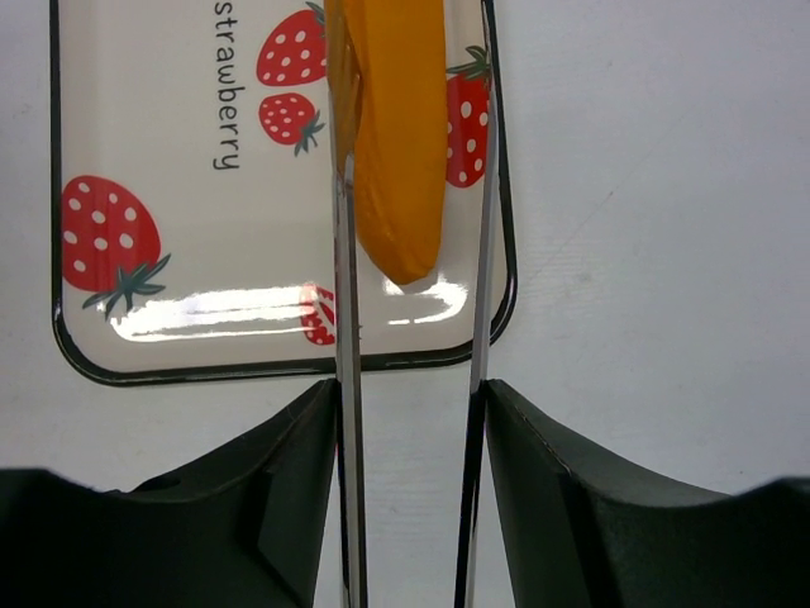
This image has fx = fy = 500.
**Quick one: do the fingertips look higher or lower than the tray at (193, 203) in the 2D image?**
lower

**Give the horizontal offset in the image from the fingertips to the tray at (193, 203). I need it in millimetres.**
132 millimetres to the left

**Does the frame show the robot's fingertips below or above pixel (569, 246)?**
below

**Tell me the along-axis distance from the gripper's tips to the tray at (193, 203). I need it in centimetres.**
15.8 centimetres

